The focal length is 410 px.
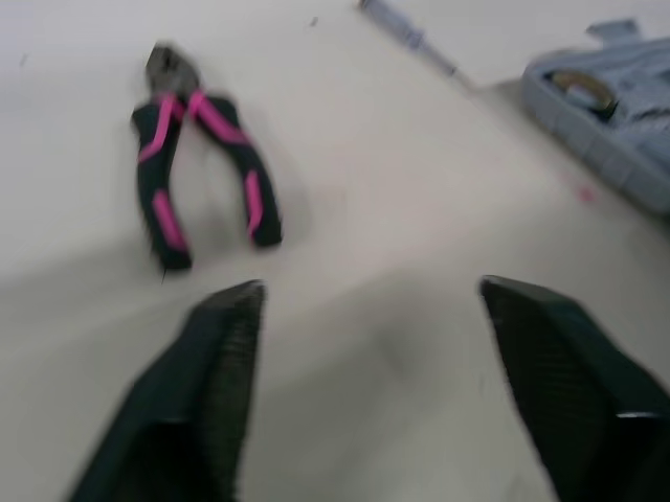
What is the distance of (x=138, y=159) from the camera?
159mm

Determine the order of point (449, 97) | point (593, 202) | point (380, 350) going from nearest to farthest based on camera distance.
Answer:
point (380, 350), point (593, 202), point (449, 97)

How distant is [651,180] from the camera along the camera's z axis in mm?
194

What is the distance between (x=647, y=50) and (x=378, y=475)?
313mm

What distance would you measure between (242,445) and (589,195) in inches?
7.74

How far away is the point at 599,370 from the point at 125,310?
124mm

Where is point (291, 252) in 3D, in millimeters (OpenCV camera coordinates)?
(-17, 0, 151)

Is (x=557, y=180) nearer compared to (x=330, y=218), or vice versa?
(x=330, y=218)

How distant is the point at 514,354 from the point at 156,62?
198mm

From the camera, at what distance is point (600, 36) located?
0.876 ft

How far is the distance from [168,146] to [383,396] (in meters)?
0.127

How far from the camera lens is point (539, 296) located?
8.0cm

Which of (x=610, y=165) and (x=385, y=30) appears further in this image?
(x=385, y=30)

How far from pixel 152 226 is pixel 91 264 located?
0.076ft

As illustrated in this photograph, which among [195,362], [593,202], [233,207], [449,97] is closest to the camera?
[195,362]

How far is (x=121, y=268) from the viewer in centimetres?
13.7

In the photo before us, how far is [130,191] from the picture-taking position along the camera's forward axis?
0.157 metres

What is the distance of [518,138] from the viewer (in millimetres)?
220

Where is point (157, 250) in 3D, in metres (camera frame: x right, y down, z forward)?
(-0.061, -0.001, 0.138)

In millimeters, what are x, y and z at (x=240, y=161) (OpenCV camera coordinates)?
(-39, -36, 163)

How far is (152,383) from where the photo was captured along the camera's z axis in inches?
2.44

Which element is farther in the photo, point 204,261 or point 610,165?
point 610,165

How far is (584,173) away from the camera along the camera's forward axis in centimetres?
20.8
